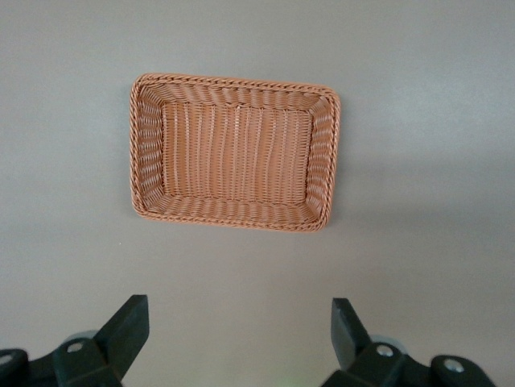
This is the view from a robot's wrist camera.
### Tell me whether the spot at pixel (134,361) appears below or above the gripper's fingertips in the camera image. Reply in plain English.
In the camera image, the spot at pixel (134,361) is below the gripper's fingertips.

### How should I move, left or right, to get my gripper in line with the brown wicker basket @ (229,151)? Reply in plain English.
Left.

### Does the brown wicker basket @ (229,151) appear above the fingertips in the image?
Yes.

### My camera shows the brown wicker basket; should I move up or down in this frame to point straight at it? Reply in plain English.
Up, as the camera sees it.

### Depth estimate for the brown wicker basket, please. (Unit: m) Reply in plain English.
Around 0.578 metres.

